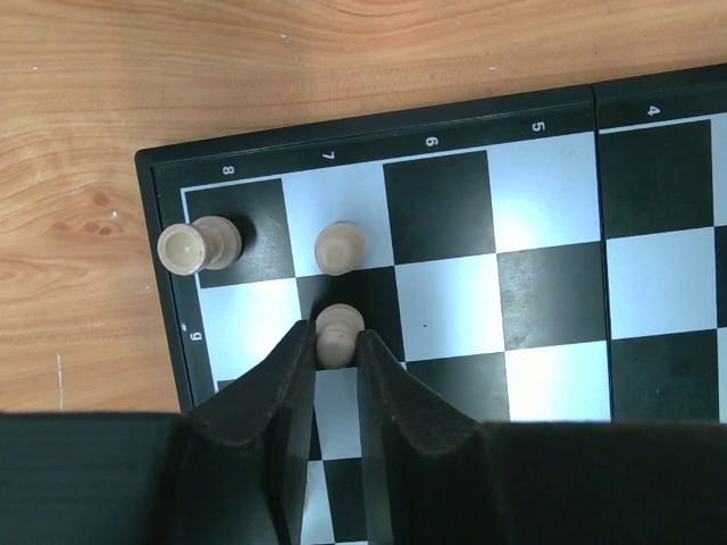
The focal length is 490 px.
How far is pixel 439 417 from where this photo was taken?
8.1 centimetres

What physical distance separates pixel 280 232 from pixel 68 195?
0.083m

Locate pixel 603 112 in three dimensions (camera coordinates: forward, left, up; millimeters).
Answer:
(148, -71, 47)

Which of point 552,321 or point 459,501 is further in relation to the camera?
point 552,321

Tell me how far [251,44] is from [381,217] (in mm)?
73

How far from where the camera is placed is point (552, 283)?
0.155 metres

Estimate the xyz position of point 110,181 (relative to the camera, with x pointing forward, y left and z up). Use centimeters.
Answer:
(16.9, 9.0, 3.3)

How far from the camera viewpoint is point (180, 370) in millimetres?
161

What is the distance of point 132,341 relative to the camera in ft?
0.582

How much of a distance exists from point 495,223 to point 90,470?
0.138 m

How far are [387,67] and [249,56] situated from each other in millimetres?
47

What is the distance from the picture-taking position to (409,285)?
15.6 cm

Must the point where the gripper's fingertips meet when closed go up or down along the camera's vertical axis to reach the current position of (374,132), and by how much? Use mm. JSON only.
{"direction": "up", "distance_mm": 63}

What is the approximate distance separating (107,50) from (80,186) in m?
0.048

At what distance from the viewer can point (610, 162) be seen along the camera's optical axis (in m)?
0.150

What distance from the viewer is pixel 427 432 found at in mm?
73

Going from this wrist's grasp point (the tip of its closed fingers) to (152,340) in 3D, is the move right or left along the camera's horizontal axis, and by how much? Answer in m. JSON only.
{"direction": "left", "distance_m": 0.069}

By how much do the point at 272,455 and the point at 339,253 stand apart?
0.068m

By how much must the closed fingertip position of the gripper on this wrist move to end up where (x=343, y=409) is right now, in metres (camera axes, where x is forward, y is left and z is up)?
(0.013, -0.002, -0.025)

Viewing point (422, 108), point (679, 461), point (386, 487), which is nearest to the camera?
point (679, 461)

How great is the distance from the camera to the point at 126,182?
0.169 m

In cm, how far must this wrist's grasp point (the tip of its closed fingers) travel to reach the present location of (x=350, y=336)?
1.2

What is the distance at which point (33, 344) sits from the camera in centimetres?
17.8

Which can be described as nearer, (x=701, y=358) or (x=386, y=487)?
(x=386, y=487)

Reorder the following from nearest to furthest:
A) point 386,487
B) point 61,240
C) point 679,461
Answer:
point 679,461
point 386,487
point 61,240

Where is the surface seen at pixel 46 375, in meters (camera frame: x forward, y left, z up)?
(0.180, 0.122, -0.039)
